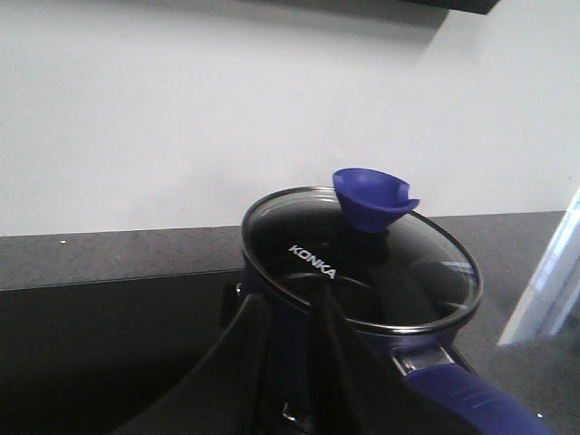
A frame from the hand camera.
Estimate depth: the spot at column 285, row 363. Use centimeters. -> About 28 cm.
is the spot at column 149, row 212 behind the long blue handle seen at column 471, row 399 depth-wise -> yes
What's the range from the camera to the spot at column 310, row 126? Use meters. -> Estimated at 0.56 m.
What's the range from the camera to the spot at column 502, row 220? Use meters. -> It's 0.72 m away.
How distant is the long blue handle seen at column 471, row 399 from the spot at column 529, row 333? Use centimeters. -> About 34 cm.
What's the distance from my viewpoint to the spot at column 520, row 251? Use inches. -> Somewhere near 25 in.
